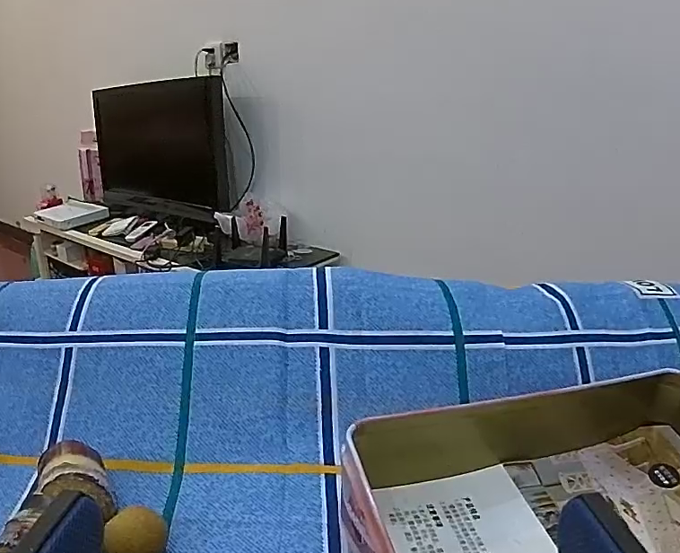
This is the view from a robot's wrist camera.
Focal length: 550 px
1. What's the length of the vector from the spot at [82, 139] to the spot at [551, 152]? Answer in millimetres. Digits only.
2053
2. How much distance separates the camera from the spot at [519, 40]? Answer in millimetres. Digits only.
1156
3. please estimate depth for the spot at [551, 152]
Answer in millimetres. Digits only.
1190
